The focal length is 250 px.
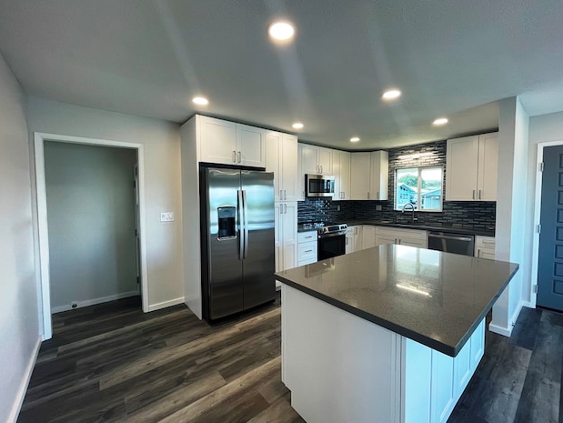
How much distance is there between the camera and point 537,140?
3.08 m

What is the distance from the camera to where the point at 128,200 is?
3.71m

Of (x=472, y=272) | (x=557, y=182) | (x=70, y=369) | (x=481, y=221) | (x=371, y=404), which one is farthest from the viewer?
(x=481, y=221)

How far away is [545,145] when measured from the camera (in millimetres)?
3024

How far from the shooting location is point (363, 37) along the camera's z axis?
151cm

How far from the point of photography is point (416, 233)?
418cm

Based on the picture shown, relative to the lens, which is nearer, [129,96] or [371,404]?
[371,404]

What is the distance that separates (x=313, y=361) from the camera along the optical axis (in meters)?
1.52

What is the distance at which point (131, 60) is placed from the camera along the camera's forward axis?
1.77 metres

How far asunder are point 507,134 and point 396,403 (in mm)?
2794

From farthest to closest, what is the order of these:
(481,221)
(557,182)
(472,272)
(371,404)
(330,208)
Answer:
(330,208)
(481,221)
(557,182)
(472,272)
(371,404)

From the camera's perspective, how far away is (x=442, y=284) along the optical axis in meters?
1.48

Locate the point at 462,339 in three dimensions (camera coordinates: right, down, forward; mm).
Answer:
(648, 458, 889)

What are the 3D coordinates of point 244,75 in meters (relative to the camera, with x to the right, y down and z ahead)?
(-0.30, -1.08, 1.98)

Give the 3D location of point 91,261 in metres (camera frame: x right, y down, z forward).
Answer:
(-2.63, 0.69, 3.45)

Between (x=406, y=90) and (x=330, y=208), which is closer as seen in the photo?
(x=406, y=90)

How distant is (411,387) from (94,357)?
265 centimetres

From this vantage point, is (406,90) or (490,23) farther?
(406,90)

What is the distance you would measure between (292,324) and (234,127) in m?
2.40

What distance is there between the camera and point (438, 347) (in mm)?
872

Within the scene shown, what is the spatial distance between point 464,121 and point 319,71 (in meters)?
2.44

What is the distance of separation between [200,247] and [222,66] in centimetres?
189

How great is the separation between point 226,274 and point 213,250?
1.10ft
